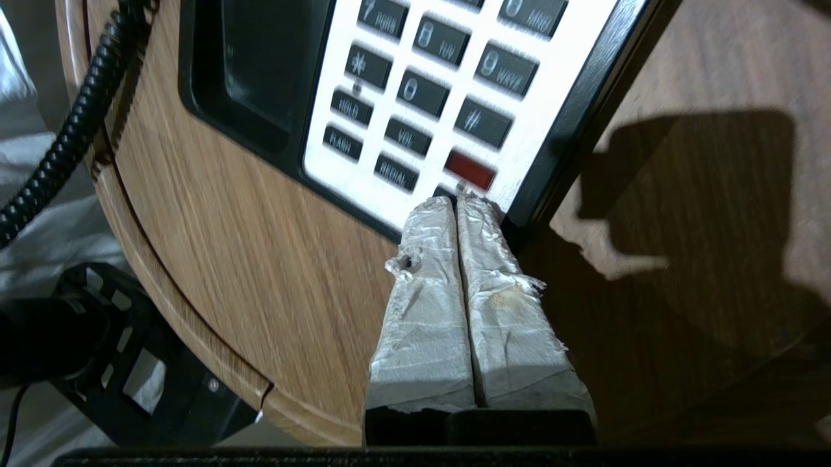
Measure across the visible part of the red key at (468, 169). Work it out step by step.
Real span ≈ 1.5 cm
Edge pixels: (448, 158), (491, 181)
Span in the image = sqrt((491 - 448)^2 + (181 - 158)^2) = 49 px
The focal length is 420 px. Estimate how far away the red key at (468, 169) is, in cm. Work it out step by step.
Depth = focal length * real span / span in the image = 420 * 1.5 / 49 = 12.9 cm
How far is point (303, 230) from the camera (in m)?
0.204
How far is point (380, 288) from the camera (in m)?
0.192
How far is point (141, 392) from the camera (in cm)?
46.1
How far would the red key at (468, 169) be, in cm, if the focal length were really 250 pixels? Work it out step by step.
Depth = focal length * real span / span in the image = 250 * 1.5 / 49 = 7.7 cm
